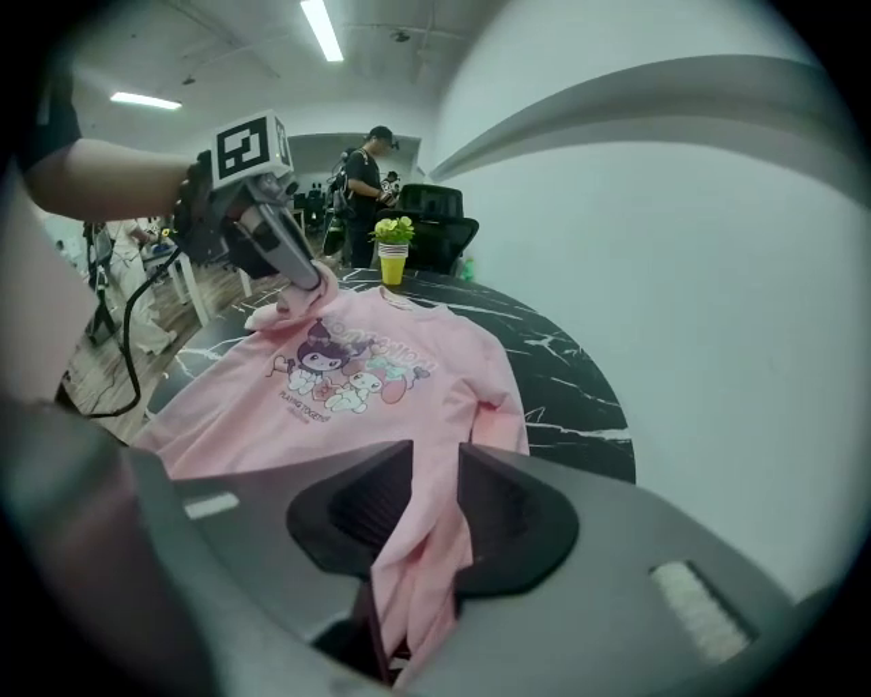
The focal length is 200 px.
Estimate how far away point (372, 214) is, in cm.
156.2
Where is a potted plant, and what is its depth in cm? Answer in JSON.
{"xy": [395, 233], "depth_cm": 45.8}
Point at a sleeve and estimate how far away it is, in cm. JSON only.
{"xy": [500, 422], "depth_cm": 19.1}
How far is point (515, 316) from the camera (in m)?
0.471
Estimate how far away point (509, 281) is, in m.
1.148
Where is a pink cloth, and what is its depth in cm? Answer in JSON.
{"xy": [368, 369], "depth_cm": 26.0}
